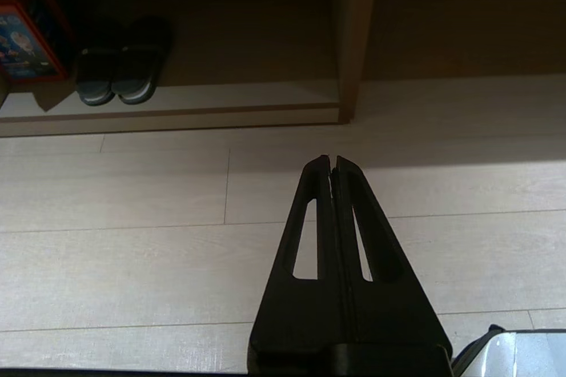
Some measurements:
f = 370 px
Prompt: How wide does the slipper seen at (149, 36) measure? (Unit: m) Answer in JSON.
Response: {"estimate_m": 0.097}

